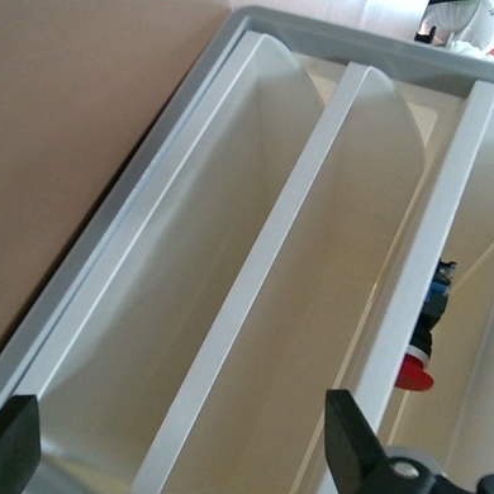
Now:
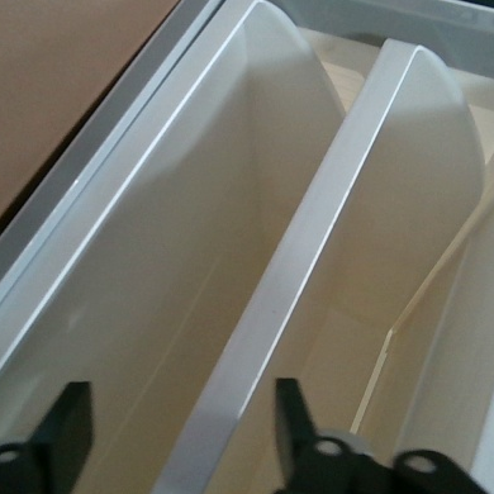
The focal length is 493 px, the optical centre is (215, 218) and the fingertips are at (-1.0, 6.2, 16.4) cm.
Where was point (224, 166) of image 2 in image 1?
[240, 149]
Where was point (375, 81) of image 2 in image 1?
[340, 92]
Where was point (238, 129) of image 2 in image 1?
[250, 123]
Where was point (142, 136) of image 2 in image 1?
[186, 141]
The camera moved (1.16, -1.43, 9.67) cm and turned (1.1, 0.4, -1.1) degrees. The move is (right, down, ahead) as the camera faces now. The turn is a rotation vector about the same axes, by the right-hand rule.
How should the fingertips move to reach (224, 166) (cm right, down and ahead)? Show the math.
In image 1: (240, 149)
Lens distortion: small
Corrected for the turn = (240, 149) rotated by (-1.1, -0.4, 1.1) degrees = (238, 159)
Disparity in x = 238 − 224 = 14 px
Pixels from centre = 238 − 215 = 23 px
Depth = (focal length × move right − pixels from centre × move ahead) / disparity = (493 × 1.16 − 23 × 9.67) / 14 = (571.88 − 222.41) / 14 = 349.47 / 14 = 25.0 cm
Right of the camera = (x − centre x) × depth / focal length = (224 − 215) × 25.0 / 493 = 0.5 cm
Down from the camera = (y − centre y) × depth / focal length = (166 − 218) × 25.0 / 493 = -2.6 cm
From the fingertips = (right, down, depth) − fingertips = (0.5, -2.6, 25.0) − (-1.0, 6.2, 16.4) = (1.5, -8.8, 8.6) cm
Between the fingers? no
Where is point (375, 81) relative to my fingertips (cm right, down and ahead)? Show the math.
In image 1: (340, 92)
Lens distortion: small
Corrected for the turn = (340, 92) rotated by (-1.1, -0.4, 1.1) degrees = (338, 105)
Disparity in x = 338 − 375 = -37 px
Pixels from centre = 338 − 215 = 123 px
Depth = (focal length × move right − pixels from centre × move ahead) / disparity = (493 × 1.16 − 123 × 9.67) / (-37) = (571.88 − 1189.41) / (-37) = -617.53 / (-37) = 16.7 cm
Right of the camera = (x − centre x) × depth / focal length = (375 − 215) × 16.7 / 493 = 5.4 cm
Down from the camera = (y − centre y) × depth / focal length = (81 − 218) × 16.7 / 493 = -4.6 cm
From the fingertips = (right, down, depth) − fingertips = (5.4, -4.6, 16.7) − (-1.0, 6.2, 16.4) = (6.4, -10.8, 0.3) cm
Between the fingers? no
